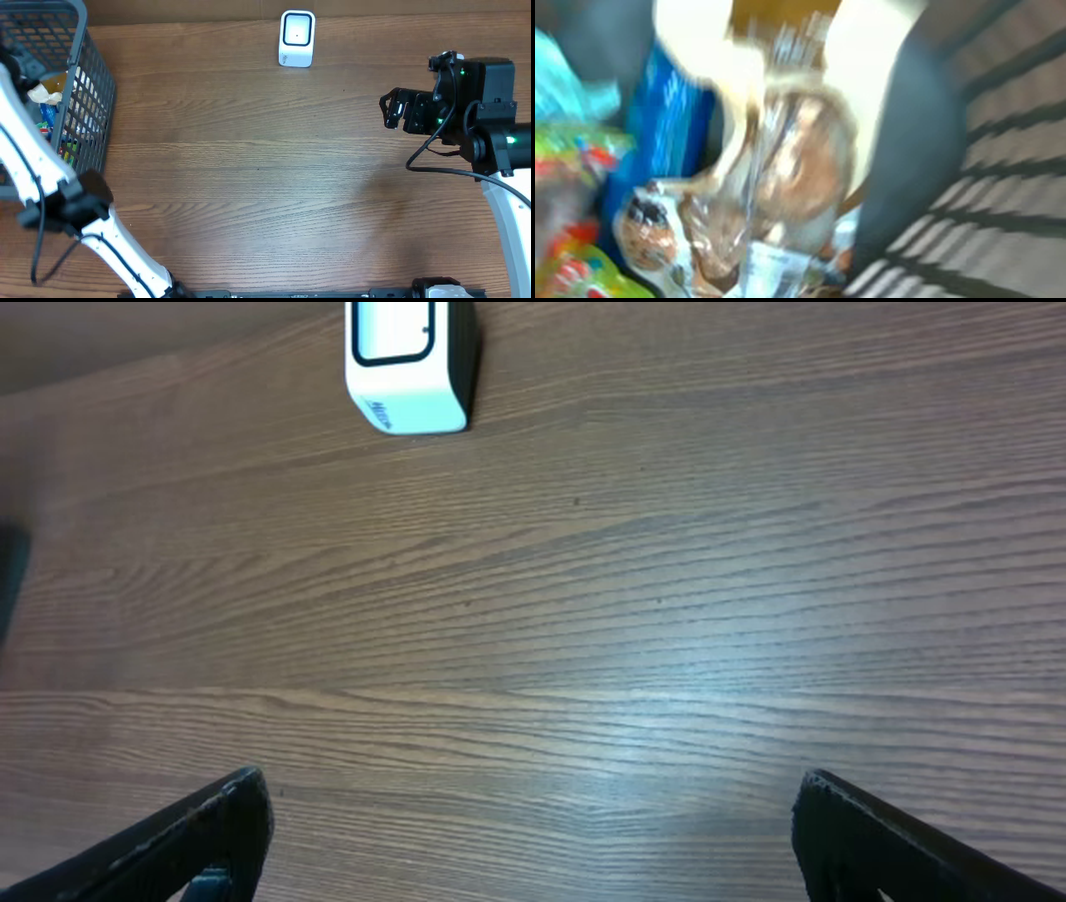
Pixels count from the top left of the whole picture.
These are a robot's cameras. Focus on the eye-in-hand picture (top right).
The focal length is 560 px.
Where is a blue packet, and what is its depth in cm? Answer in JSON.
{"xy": [663, 113], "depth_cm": 30.7}
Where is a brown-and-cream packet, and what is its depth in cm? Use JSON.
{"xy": [772, 193], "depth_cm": 30.1}
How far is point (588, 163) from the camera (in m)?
0.301
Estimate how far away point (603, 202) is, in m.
0.310
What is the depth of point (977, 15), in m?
0.357
